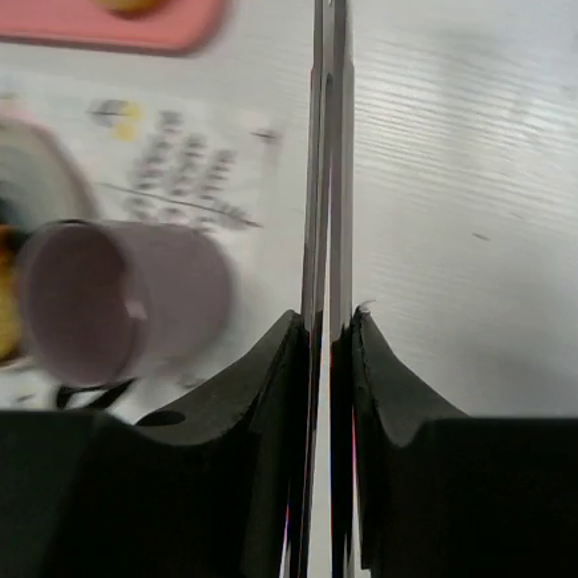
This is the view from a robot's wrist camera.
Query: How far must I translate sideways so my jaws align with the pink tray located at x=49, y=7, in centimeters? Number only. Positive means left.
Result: +20.4
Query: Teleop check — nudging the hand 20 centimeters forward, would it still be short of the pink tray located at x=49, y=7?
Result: Yes
